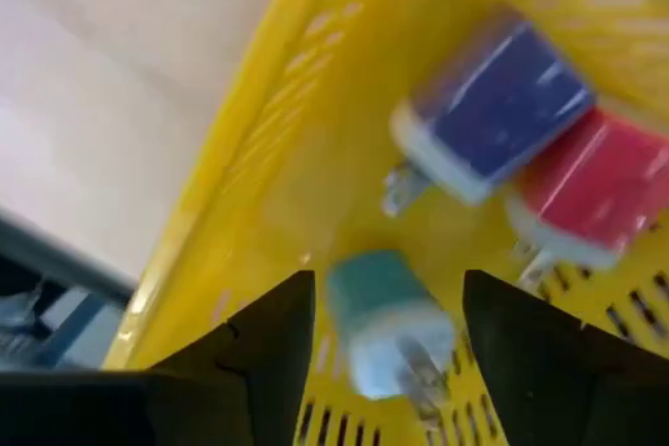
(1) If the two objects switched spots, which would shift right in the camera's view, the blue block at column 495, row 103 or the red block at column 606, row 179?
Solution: the blue block
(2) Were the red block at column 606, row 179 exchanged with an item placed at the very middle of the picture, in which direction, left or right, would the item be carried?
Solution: right
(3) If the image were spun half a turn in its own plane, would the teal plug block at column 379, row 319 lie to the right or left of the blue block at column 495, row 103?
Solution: right
